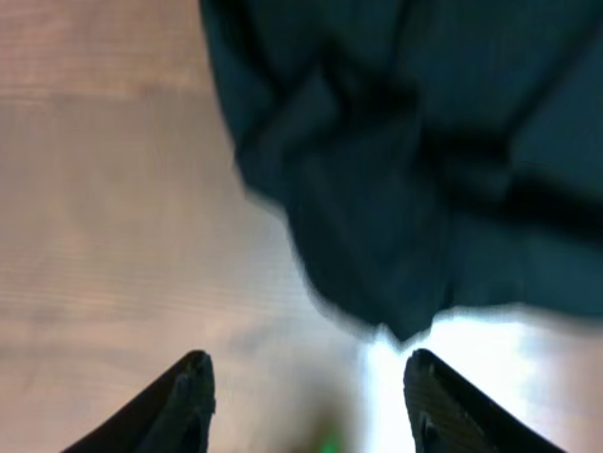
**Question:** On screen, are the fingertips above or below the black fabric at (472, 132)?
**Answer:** below

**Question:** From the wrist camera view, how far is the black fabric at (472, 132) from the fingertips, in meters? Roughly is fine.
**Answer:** 0.21 meters

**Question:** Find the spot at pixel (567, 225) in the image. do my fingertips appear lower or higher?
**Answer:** lower

